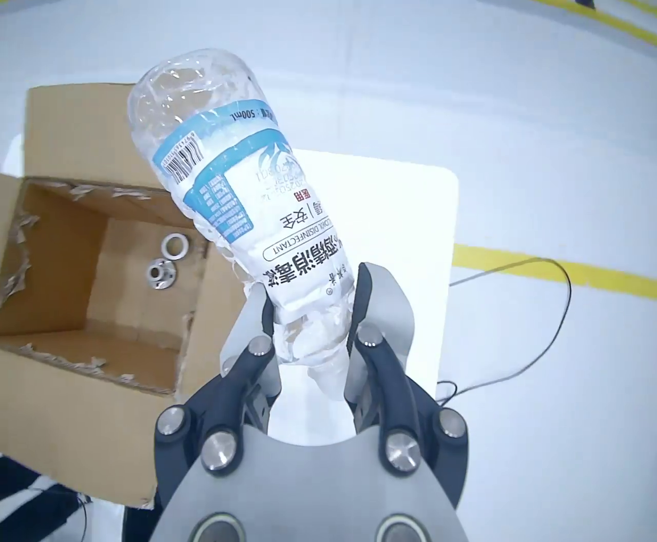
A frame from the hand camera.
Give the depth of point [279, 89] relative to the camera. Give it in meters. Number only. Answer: 1.173
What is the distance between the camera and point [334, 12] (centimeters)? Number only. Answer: 122.7
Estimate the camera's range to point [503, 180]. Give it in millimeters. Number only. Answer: 1070
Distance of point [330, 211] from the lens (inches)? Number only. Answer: 17.7
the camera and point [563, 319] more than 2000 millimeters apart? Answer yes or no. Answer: No.
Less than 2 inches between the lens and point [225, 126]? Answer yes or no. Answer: No.
